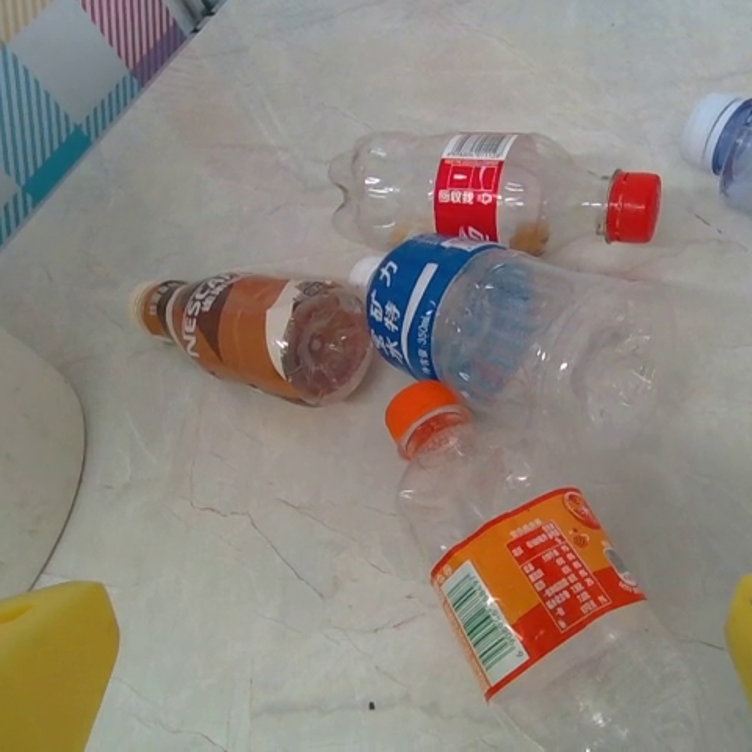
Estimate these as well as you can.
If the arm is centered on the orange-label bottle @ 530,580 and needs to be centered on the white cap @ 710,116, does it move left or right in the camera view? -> right
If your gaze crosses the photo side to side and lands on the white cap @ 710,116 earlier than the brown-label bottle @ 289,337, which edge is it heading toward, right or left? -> left
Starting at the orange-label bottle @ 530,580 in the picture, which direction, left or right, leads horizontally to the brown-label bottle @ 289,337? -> left
